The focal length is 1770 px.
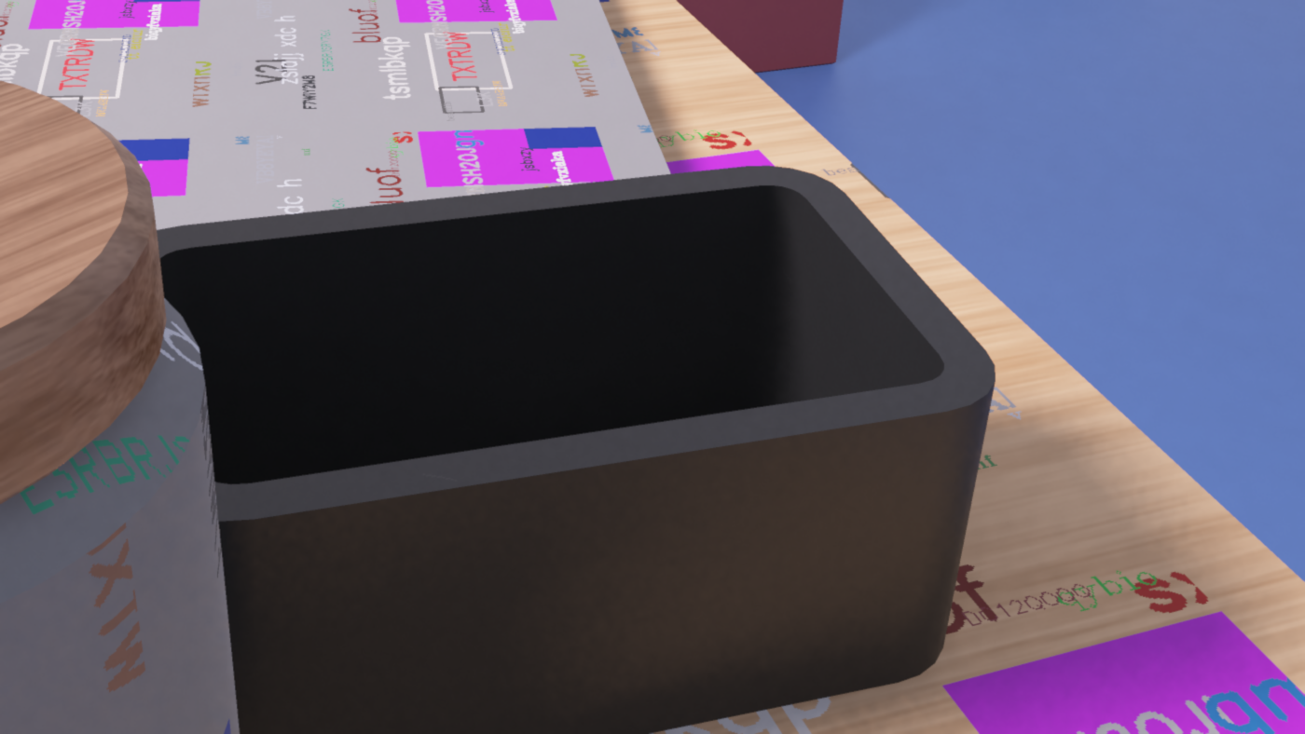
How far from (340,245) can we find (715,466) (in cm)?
8.5

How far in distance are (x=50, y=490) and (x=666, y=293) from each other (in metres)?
0.19

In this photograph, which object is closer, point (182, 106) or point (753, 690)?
point (753, 690)

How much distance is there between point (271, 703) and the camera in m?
0.25

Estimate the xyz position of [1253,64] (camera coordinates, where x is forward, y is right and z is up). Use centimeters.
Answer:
(269.3, 91.4, 46.0)

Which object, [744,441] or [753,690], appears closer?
[744,441]

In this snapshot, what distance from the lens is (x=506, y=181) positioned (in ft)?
1.35

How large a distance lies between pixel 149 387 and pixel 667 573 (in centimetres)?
12.0

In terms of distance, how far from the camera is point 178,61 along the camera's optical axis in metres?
0.46

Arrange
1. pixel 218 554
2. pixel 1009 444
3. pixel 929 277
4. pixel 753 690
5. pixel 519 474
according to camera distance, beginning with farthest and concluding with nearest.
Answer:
pixel 929 277
pixel 1009 444
pixel 753 690
pixel 519 474
pixel 218 554

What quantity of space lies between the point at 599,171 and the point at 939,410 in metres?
0.17

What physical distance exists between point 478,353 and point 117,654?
0.17 m

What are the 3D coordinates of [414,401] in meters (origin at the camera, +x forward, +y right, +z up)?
(0.322, -0.043, -0.006)

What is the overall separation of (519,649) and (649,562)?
0.91 inches

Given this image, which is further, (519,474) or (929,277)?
(929,277)

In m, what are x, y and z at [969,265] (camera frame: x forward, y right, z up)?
(2.119, 0.380, 0.121)

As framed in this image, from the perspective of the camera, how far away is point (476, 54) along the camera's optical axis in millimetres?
473

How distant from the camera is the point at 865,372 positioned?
0.996ft

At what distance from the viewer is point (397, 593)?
248 mm

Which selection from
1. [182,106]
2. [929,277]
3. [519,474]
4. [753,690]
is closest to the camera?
[519,474]

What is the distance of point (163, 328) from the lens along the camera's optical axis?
157 mm

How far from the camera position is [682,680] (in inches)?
10.86

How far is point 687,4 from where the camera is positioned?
245.1 centimetres
